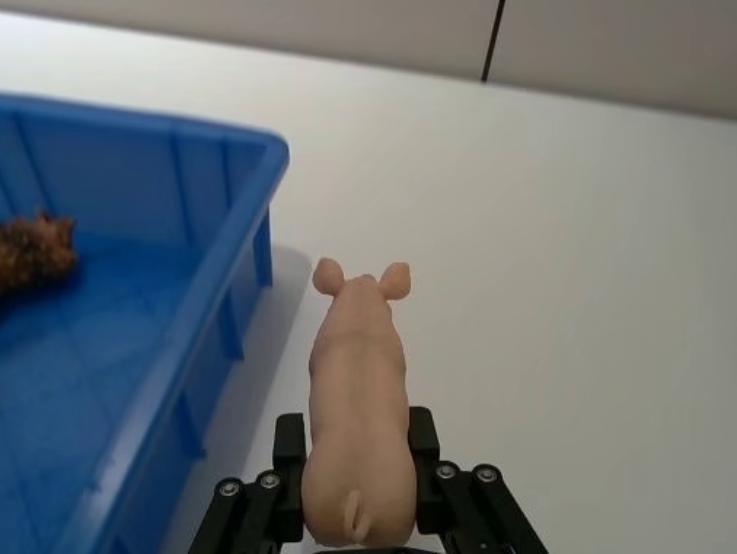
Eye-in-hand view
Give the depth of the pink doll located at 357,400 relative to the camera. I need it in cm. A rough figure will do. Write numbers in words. fifteen centimetres
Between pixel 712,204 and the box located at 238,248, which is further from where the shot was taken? pixel 712,204
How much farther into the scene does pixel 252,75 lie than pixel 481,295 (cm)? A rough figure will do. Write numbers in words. fifteen centimetres
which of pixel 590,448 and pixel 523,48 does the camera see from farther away pixel 523,48
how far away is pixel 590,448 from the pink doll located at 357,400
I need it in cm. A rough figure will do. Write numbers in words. thirteen centimetres
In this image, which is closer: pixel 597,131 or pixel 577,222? pixel 577,222
